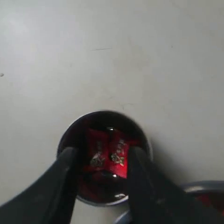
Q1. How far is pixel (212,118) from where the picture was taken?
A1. Roughly 0.232 metres.

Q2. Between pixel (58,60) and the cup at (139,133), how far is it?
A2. It comes to 0.140 metres.

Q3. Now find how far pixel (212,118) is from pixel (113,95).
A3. Roughly 0.101 metres.

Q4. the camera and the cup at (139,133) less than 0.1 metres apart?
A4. nope

